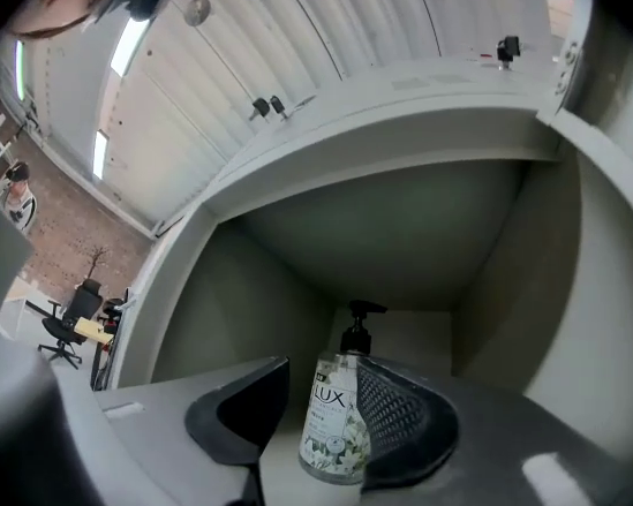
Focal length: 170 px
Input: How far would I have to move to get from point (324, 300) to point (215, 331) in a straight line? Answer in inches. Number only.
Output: 9.7
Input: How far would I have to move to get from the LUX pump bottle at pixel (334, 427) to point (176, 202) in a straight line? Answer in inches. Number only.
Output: 127.3
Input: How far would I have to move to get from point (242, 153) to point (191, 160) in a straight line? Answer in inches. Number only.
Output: 84.2
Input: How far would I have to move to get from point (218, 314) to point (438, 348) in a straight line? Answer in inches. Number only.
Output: 16.0
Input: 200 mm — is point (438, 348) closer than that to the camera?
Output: Nope.
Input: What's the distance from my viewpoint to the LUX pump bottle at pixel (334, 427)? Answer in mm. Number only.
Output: 96
